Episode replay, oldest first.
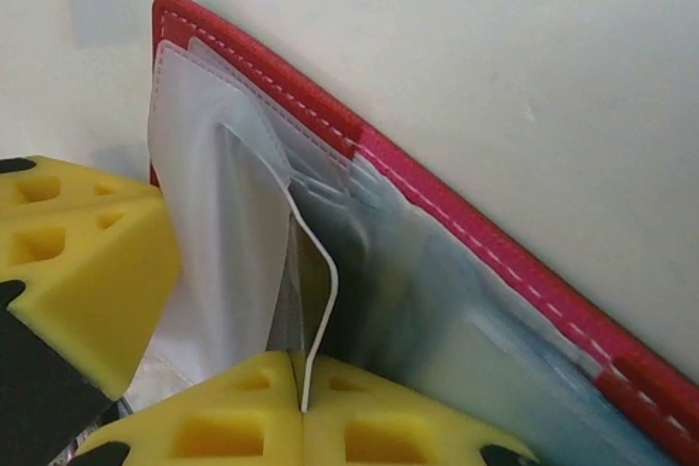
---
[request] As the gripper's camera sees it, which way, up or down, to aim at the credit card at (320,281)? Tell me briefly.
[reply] Nudge it up.
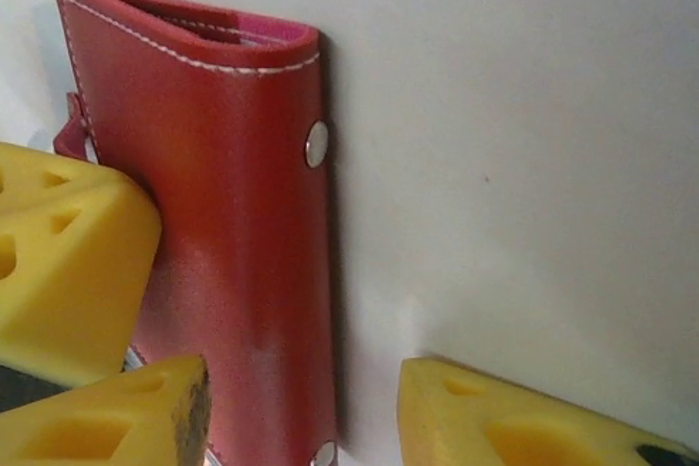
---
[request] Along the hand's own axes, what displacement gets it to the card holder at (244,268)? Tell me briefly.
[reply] The move is 0.010 meters left, 0.019 meters up and 0.006 meters forward.
